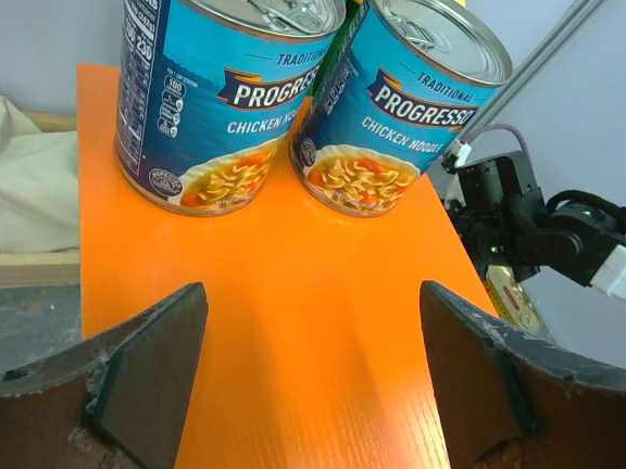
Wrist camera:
Which is further into the scene, the point at (432, 63) or the point at (595, 125)?
1. the point at (432, 63)
2. the point at (595, 125)
=> 2
From the camera's point of view, which is nearer: the orange counter at (278, 333) or the point at (559, 395)?
1. the orange counter at (278, 333)
2. the point at (559, 395)
=> 2
Can you measure the point at (37, 124) to the point at (448, 301)?
1. 63.2 centimeters
2. 131.6 centimeters
=> 1
Distance of the point at (37, 124) from the lens?
1. 114.7 centimeters
2. 57.0 centimeters
3. 465.0 centimeters
4. 230.9 centimeters
=> 2
camera to the point at (448, 301) longer than camera to the point at (305, 153)?
1. No
2. Yes
=> 1
Looking at this photo, what's the depth of the point at (9, 148)?
1. 52.2 centimeters
2. 32.8 centimeters
=> 1
Based on this photo, what's the distance between the orange counter at (278, 333) and the point at (595, 125)?
1. 148.9 centimeters
2. 81.7 centimeters
3. 24.6 centimeters
4. 44.8 centimeters
=> 2
